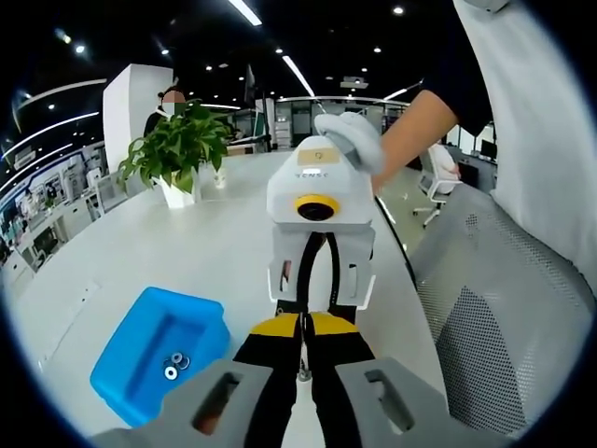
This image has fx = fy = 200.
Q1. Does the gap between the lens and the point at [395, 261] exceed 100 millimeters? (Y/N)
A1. Y

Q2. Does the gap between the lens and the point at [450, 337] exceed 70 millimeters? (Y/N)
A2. Y

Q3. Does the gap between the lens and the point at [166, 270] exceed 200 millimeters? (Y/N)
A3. Y

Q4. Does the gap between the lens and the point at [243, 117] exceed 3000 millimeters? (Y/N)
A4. Y

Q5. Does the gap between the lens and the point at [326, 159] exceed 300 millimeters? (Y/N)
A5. N

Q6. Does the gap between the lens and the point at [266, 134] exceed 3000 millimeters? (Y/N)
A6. N

